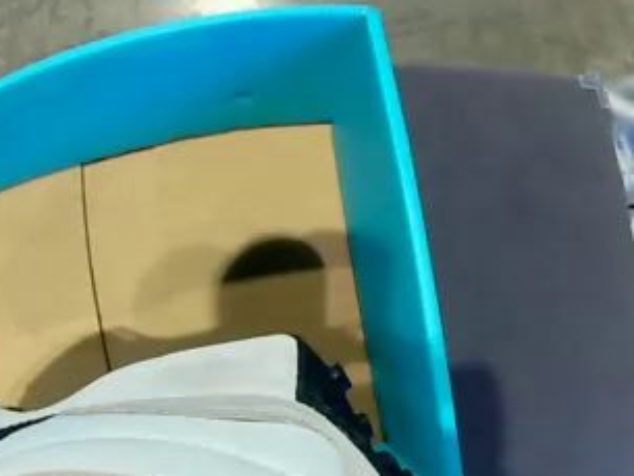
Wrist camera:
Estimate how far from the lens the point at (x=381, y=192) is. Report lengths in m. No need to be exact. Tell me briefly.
The point at (x=381, y=192) is at a depth of 0.25 m.
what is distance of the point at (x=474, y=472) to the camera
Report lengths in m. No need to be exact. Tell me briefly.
The depth of the point at (x=474, y=472) is 0.34 m.
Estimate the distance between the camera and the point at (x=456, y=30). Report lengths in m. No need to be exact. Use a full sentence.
From the viewpoint of this photo, the point at (x=456, y=30) is 1.31 m away.
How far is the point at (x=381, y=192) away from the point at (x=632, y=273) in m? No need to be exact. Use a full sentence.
Measured in 3D, the distance from the point at (x=381, y=192) to the point at (x=632, y=273) is 0.34 m.
